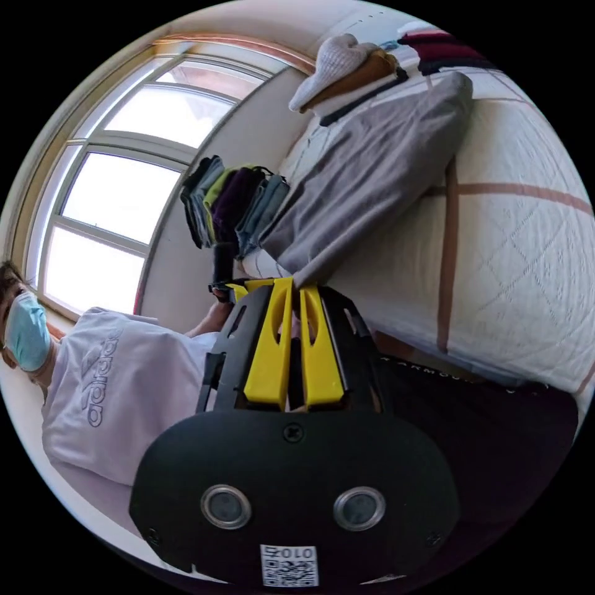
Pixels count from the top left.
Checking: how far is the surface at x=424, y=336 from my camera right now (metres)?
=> 0.119
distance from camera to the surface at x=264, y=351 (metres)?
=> 0.075
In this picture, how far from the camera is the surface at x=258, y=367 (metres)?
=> 0.069
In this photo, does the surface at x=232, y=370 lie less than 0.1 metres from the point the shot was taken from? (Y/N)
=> Y.
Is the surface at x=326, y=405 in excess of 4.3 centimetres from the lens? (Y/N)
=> Y.
